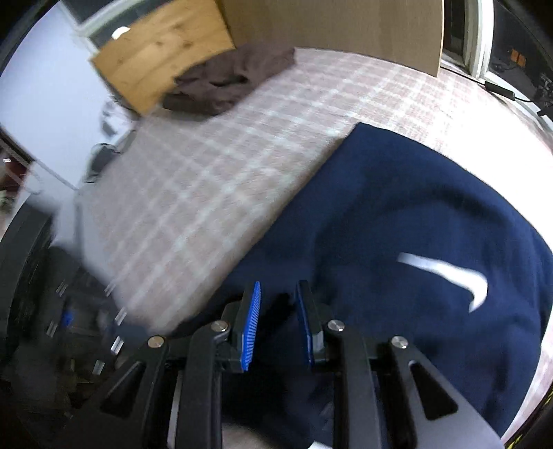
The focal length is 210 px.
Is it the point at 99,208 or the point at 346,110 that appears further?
the point at 99,208

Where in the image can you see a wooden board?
(159,51)

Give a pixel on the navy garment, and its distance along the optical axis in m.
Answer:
(397, 214), 0.135 m

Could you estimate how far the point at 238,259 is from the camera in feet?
0.56

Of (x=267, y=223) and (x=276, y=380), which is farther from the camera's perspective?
(x=267, y=223)

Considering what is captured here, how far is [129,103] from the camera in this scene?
38.0 centimetres

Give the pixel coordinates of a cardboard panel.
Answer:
(331, 24)

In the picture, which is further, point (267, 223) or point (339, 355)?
point (267, 223)

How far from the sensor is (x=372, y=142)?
16.8cm

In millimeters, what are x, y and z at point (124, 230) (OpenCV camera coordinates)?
(-210, -1, 240)

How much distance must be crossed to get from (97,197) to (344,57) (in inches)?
21.96

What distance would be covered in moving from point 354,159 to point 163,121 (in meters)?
0.39

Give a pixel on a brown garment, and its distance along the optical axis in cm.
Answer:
[228,83], 26.3 cm

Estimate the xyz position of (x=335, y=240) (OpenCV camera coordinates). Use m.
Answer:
(0.040, 0.006, 0.141)

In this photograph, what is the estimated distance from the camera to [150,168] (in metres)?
0.28

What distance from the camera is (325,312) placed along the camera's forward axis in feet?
0.28

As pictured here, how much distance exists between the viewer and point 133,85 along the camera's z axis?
0.35 meters

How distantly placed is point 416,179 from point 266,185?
133 millimetres

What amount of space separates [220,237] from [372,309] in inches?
5.39

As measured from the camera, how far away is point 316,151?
194 millimetres

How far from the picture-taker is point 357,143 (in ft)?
0.56
